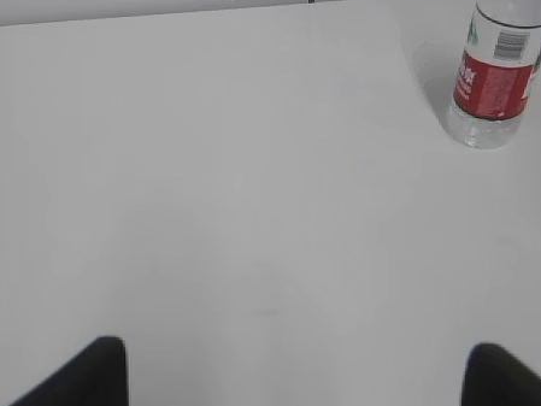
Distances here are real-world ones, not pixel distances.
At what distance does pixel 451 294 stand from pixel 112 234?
0.829 feet

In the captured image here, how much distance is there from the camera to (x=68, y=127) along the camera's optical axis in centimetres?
54.7

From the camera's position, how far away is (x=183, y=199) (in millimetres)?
479

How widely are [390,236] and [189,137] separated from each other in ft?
0.665

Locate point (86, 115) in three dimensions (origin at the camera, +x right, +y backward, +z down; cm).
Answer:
(-17.1, -55.9, -8.2)

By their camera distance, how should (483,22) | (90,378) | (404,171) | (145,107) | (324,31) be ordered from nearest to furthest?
1. (90,378)
2. (483,22)
3. (404,171)
4. (145,107)
5. (324,31)

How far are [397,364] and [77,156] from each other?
0.320 metres

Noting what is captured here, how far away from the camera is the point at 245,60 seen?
615 mm

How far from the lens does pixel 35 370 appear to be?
38.0 centimetres

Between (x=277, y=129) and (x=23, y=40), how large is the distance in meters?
0.315

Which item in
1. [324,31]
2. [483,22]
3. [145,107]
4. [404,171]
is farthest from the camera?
[324,31]

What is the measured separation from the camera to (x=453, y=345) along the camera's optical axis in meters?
0.378

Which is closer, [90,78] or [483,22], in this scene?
[483,22]

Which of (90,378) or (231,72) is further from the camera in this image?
(231,72)

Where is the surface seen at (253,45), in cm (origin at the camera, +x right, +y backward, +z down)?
(-1.8, -63.4, -16.8)

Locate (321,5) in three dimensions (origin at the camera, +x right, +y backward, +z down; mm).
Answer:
(58, -686, -227)

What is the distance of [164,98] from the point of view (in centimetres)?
57.3

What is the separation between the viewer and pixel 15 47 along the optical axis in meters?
0.644

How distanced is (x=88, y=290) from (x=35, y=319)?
0.124 feet

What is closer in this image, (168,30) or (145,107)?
(145,107)

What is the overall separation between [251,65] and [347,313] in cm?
30.9

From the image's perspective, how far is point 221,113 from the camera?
0.555m

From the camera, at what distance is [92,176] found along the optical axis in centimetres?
50.1
